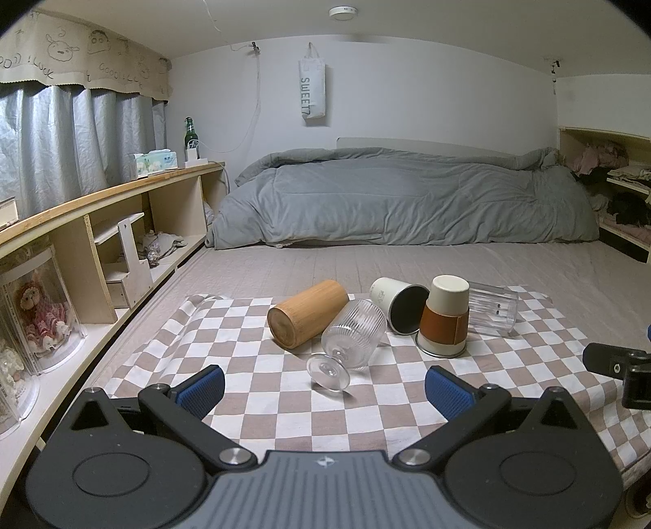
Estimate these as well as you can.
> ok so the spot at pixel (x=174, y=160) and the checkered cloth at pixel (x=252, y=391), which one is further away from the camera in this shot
the spot at pixel (x=174, y=160)
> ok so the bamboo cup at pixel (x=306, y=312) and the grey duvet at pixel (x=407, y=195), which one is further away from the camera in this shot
the grey duvet
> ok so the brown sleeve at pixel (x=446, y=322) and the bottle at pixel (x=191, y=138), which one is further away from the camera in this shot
the bottle
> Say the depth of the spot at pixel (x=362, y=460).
6.1 cm
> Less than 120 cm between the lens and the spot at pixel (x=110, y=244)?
yes
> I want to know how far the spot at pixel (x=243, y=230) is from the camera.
107.7 cm
